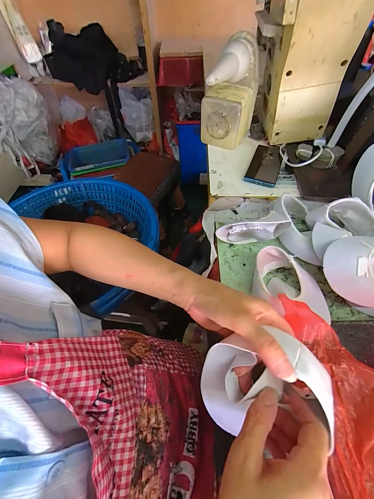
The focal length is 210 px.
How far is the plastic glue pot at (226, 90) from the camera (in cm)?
51.4
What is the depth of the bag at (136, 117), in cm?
152.7
